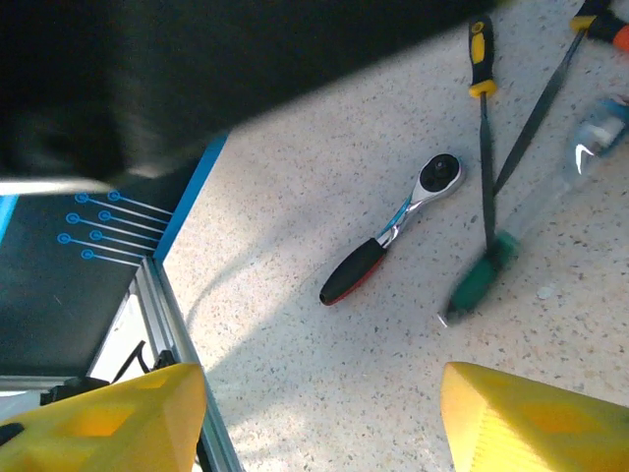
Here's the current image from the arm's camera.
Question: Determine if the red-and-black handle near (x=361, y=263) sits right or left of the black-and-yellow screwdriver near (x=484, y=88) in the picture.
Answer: left

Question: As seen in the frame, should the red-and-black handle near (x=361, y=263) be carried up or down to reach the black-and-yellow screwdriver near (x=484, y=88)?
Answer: up

